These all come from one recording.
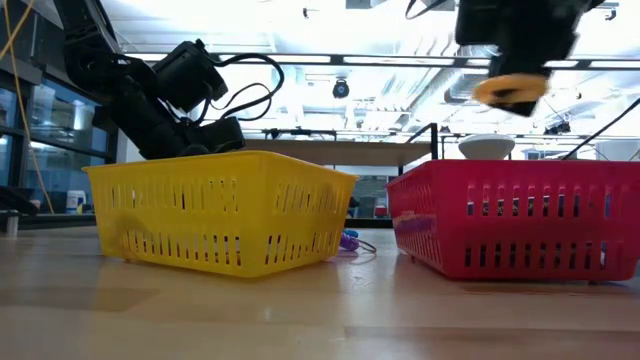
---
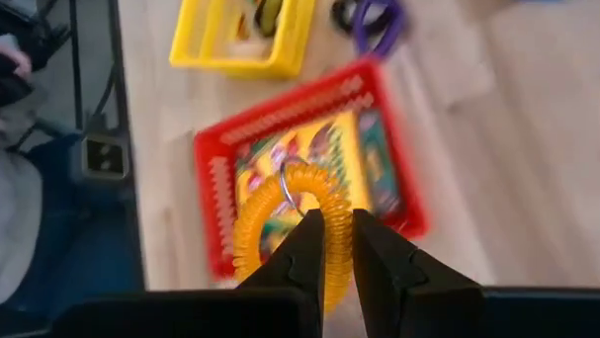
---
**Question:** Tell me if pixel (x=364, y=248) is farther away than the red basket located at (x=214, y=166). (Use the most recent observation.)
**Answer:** no

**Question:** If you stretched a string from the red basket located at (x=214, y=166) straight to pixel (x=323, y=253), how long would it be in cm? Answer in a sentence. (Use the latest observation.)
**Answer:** The straight-line distance between the red basket located at (x=214, y=166) and pixel (x=323, y=253) is 19.5 centimeters.

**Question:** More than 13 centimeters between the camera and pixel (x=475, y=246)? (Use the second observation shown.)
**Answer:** yes

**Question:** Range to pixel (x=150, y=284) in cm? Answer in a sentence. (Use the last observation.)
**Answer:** The range from the camera to pixel (x=150, y=284) is 33.7 centimeters.

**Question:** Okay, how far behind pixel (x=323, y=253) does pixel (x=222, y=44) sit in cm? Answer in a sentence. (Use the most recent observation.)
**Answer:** Seen from the camera, pixel (x=222, y=44) lies further off than pixel (x=323, y=253) by about 24.1 centimeters.

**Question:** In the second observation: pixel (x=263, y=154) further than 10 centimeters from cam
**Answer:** yes

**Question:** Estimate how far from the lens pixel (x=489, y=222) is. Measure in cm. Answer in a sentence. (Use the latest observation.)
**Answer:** From the lens, pixel (x=489, y=222) is about 20.4 centimeters away.

